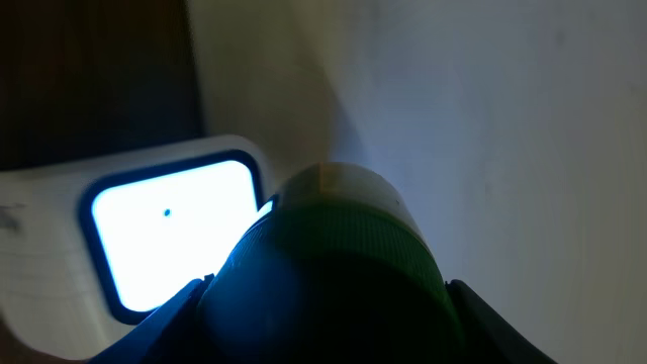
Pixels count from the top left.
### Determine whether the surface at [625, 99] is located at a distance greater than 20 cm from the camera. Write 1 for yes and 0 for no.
0

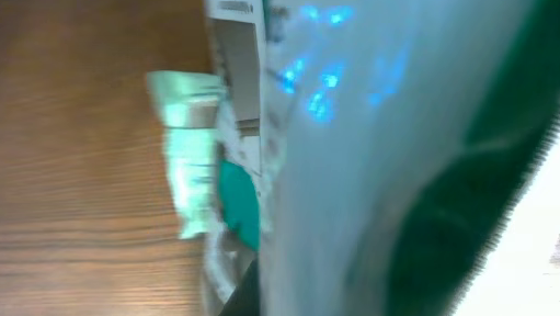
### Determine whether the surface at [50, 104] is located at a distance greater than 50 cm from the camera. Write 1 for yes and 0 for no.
0

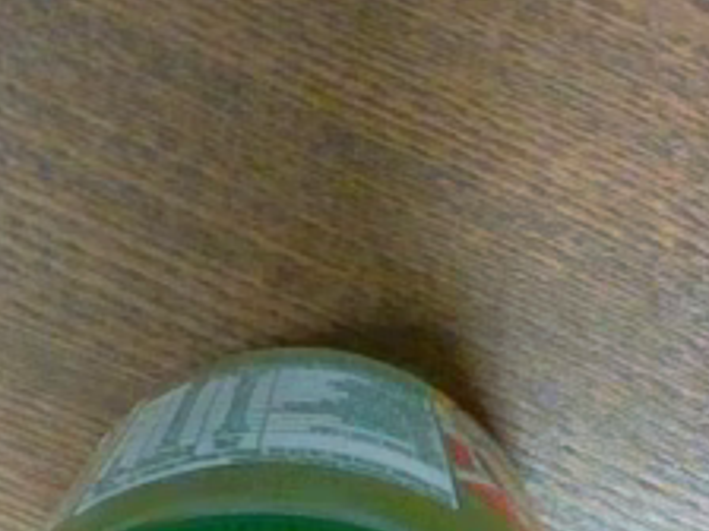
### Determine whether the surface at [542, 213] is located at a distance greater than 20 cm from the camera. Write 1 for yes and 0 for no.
0

